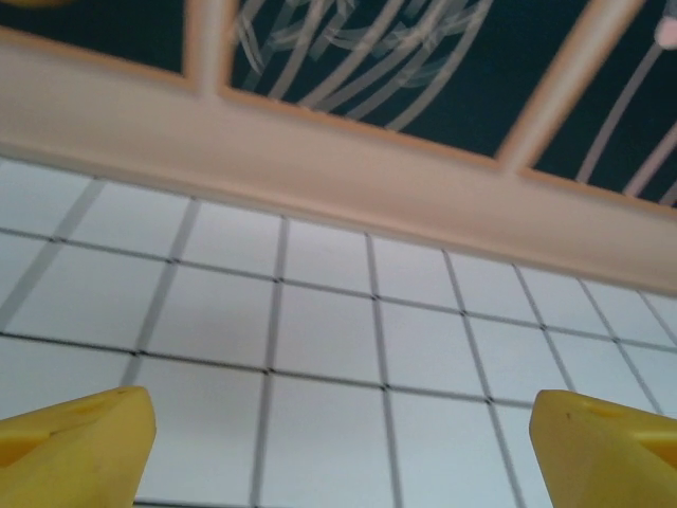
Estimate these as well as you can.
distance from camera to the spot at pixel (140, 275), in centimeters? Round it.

37 centimeters.

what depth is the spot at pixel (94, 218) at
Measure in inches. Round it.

16 inches.

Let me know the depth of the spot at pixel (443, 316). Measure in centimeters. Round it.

43 centimeters.

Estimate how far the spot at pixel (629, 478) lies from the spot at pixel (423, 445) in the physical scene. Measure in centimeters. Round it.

29 centimeters.

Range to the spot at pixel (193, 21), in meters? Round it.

0.38 meters.

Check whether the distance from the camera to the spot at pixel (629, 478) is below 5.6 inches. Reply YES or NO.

YES.

